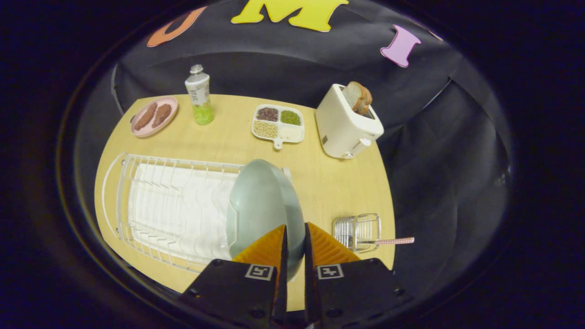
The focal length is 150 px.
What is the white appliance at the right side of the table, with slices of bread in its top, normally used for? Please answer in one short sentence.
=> It is normally used for toasting slices of bread.
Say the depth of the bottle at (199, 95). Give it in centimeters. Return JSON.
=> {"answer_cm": 25.4}
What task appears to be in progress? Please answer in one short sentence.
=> The gripper appears to be handling a pale green dish at the white wire rack, either placing it there or removing it.
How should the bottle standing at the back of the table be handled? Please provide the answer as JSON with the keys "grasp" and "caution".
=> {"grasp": "Close the jaws gently around the sides of the body and keep it upright.", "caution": "Avoid squeezing hard or tipping it, as the contents could spill."}
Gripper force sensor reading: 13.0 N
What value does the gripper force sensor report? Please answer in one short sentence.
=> The gripper force sensor reports 13.0 N.
